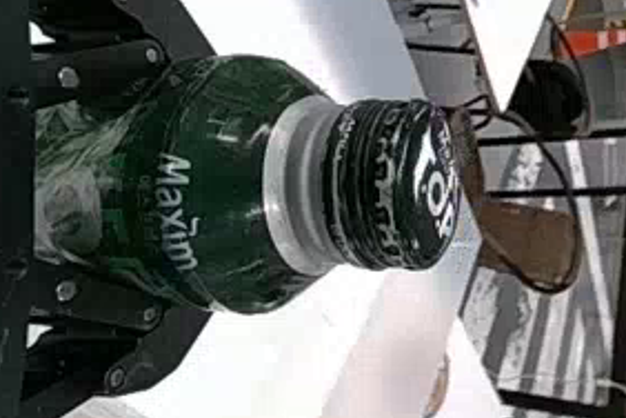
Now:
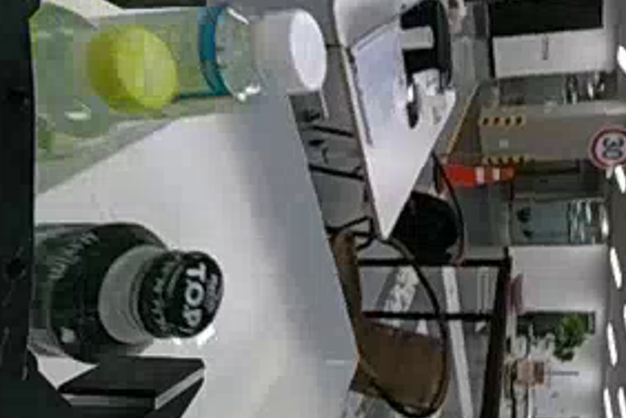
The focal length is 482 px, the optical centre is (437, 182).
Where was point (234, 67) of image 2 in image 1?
out of view
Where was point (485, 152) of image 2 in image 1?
[607, 14]
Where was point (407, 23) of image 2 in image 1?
out of view
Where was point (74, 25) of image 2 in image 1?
out of view
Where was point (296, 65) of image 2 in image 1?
out of view
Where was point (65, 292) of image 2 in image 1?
moved
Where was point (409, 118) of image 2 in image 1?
out of view
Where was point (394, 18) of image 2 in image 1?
out of view
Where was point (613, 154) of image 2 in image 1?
out of view
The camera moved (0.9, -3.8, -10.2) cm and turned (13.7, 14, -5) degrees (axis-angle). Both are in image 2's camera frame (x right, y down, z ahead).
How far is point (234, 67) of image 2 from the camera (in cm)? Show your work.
Match in image 1: out of view, so can't triangulate
Depth ≈ 22.6 cm
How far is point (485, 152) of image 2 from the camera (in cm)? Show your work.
Match in image 1: (607, 14)
Lens distortion: small
Corrected for the turn = (607, 14) rotated by (-13.7, -14, 5) degrees = (485, 150)
Parallax in y = 150 - 152 = -2 px, too small to triangulate
Depth ≈ 875.2 cm
